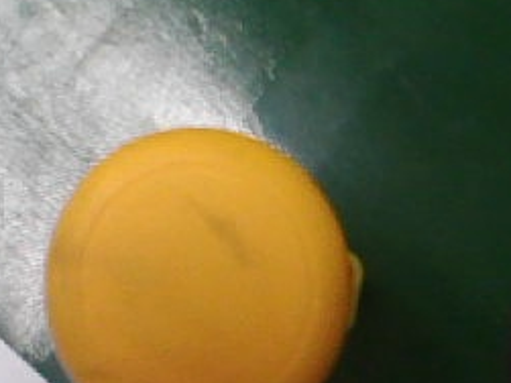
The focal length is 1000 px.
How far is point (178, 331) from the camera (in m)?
0.115
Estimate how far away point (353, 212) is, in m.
0.192
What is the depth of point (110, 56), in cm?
20.1
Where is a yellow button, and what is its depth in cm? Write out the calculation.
Position in the image: (204, 274)
Edge pixels: (56, 236), (341, 339)
Apparent span = √((341 − 56)² + (339 − 236)²) = 303 px
Physical span ≈ 3.6 cm
Distance from the camera = focal length × physical span ÷ apparent span = 1000 × 3.6 ÷ 303 = 11.9 cm
